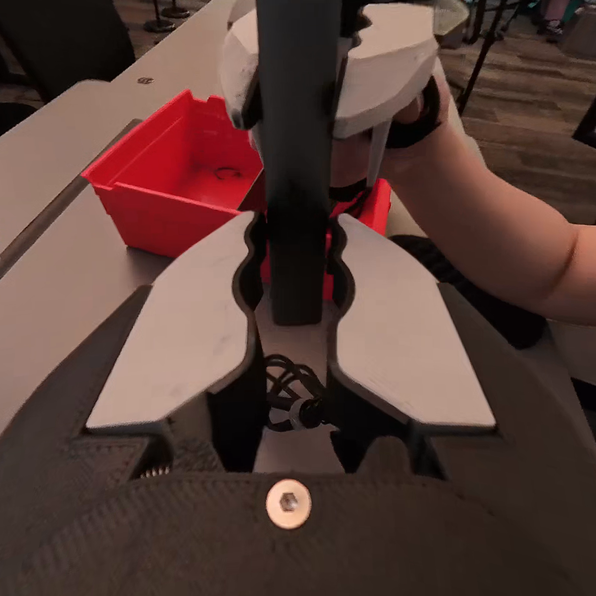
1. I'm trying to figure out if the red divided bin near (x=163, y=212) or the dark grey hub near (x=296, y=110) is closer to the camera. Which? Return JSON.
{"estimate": "dark grey hub"}
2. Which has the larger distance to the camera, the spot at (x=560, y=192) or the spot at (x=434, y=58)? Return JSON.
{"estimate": "spot at (x=560, y=192)"}
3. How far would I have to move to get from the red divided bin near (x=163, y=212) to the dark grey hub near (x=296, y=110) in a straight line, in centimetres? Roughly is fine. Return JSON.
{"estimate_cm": 29}
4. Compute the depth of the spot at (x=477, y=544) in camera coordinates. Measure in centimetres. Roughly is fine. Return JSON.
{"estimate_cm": 5}
